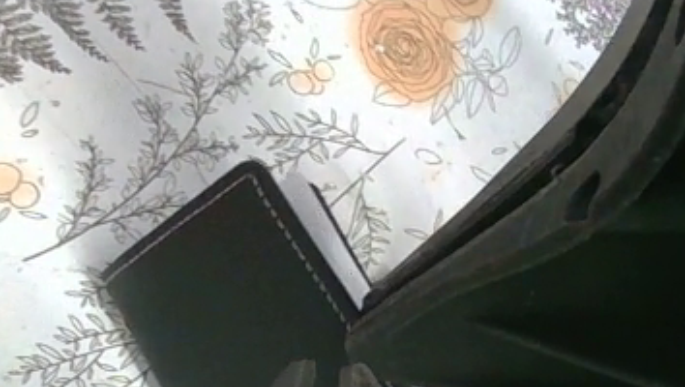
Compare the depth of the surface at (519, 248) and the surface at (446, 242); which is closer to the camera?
The surface at (519, 248) is closer to the camera.
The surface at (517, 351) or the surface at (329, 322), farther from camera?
The surface at (329, 322) lies farther out.
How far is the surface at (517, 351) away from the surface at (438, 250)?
~2.9 cm
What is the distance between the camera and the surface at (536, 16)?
Roughly 35.3 cm.
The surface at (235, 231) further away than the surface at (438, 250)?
Yes
